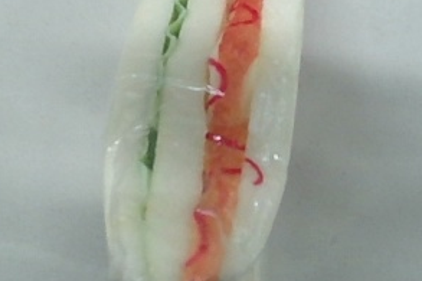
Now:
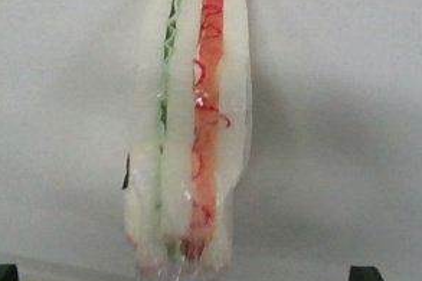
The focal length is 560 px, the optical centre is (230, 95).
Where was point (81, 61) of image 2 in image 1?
[96, 104]
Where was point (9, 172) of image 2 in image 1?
[18, 233]
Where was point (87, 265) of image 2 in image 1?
out of view
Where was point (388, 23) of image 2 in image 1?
out of view
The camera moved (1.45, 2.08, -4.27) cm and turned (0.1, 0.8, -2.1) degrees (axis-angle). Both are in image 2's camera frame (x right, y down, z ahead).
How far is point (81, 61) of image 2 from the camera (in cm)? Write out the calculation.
Same point in image 1: (96, 104)
Lens distortion: small
Corrected for the turn = (96, 104) rotated by (-0.1, -0.8, 2.1) degrees = (87, 100)
Parallax in y = 100 − 61 = 39 px
Pixels from centre = 100 − 95 = 5 px
Depth = (focal length × move down − pixels from centre × move ahead) ÷ parallax = (560 × 2.08 − 5 × (-4.27)) ÷ 39 = (1164.8 − (-21.35)) ÷ 39 = 1186.15 ÷ 39 = 30.4 cm
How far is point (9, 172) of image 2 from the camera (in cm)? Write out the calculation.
Same point in image 1: (18, 233)
Lens distortion: small
Corrected for the turn = (18, 233) rotated by (-0.1, -0.8, 2.1) degrees = (4, 227)
Parallax in y = 227 − 172 = 55 px
Pixels from centre = 227 − 95 = 132 px
Depth = (focal length × move down − pixels from centre × move ahead) ÷ parallax = (560 × 2.08 − 132 × (-4.27)) ÷ 55 = (1164.8 − (-563.64)) ÷ 55 = 1728.44 ÷ 55 = 31.4 cm
